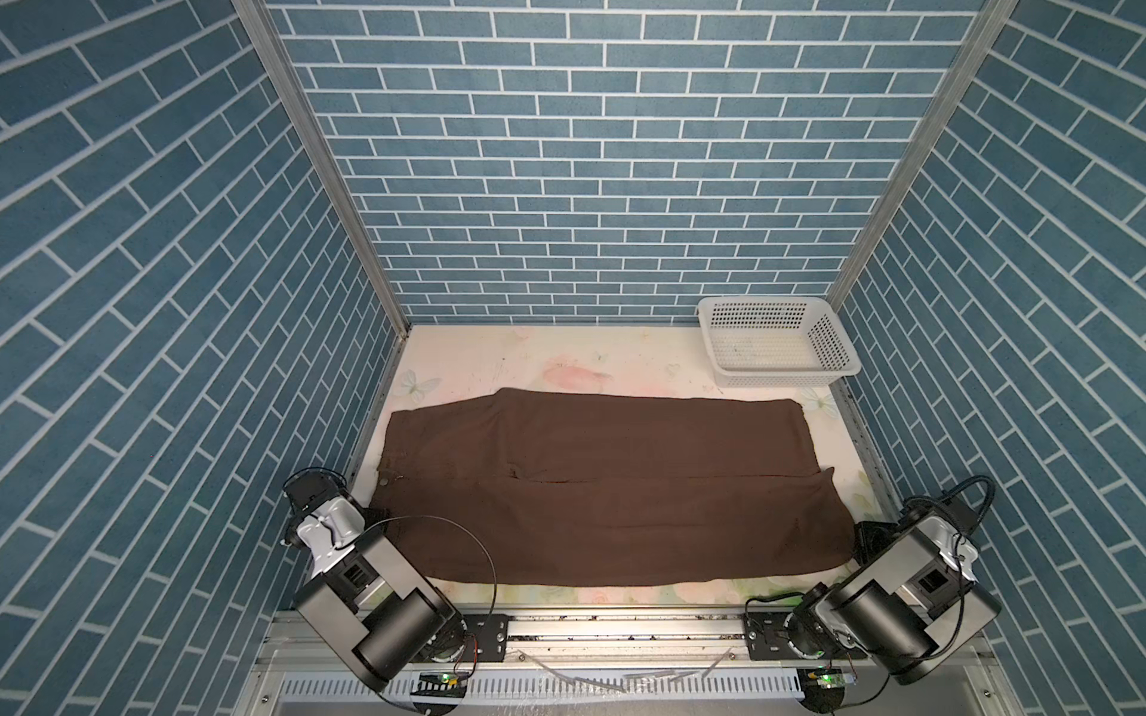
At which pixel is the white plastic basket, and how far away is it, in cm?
(751, 341), 120.0 cm
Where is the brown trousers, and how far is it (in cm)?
(519, 487), 90.9 cm
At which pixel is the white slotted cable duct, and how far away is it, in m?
(480, 687), 0.712 m
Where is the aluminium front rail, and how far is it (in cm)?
(628, 638), 76.6 cm
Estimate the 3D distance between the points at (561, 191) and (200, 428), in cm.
75.6
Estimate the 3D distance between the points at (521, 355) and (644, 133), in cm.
60.1
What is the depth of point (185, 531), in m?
0.603
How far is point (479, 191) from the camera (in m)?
0.964
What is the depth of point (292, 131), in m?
0.829
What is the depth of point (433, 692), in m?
0.731
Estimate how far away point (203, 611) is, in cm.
63.3
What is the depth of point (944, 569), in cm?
45.7
